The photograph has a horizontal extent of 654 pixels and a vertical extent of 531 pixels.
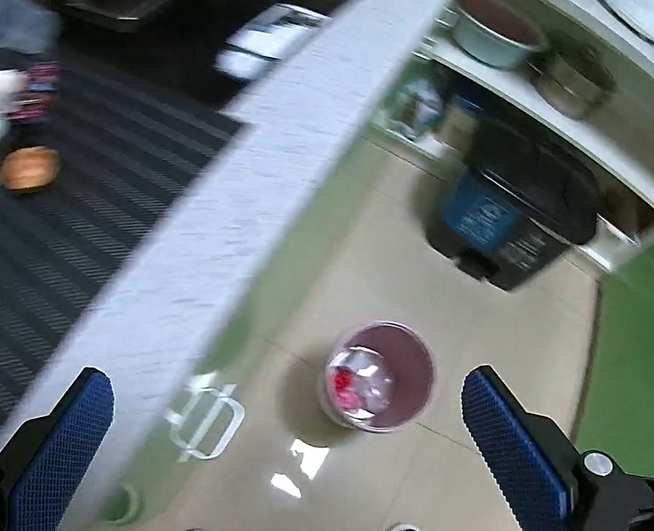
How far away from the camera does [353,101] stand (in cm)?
34.6

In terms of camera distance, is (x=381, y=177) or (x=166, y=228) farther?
(x=381, y=177)

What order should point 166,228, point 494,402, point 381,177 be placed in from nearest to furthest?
point 494,402, point 166,228, point 381,177

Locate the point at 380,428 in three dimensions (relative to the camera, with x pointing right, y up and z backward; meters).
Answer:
(0.103, -0.300, -0.752)

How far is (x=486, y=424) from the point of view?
0.097 m

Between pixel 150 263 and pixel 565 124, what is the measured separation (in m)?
1.170

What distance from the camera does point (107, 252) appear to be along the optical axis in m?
0.242

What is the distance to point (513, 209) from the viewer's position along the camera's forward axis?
3.122 ft

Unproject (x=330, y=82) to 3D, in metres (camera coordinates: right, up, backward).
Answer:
(0.005, 0.160, -0.352)

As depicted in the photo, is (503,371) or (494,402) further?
(503,371)

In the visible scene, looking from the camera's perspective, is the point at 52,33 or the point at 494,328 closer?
the point at 52,33

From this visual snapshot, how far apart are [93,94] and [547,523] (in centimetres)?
38.3

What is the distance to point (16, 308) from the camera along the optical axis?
0.696 feet

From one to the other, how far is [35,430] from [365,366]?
877 millimetres

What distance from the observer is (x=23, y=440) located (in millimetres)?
67

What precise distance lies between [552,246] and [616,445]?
53.9 cm

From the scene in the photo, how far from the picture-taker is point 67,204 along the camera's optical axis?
0.251 metres

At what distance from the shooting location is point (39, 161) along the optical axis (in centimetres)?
24.4

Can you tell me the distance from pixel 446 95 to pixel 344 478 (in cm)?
107.1

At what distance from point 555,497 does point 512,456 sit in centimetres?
1.9

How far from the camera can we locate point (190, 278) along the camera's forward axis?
9.72 inches

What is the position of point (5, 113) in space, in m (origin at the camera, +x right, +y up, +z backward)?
(-0.262, 0.125, -0.264)

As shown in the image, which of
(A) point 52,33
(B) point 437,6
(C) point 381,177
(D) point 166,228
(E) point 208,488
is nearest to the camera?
(D) point 166,228
